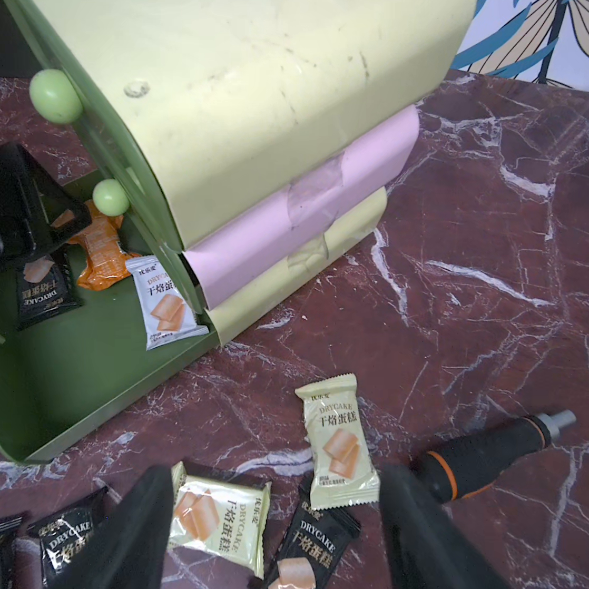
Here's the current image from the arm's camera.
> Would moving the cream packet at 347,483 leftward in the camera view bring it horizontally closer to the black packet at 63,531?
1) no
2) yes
2) yes
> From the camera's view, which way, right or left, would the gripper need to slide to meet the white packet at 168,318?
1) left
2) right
1) left
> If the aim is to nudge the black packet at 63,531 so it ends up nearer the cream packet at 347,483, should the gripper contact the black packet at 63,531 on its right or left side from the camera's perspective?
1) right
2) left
2) left
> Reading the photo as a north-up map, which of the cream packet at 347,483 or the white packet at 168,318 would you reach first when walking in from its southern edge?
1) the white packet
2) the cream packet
2) the cream packet
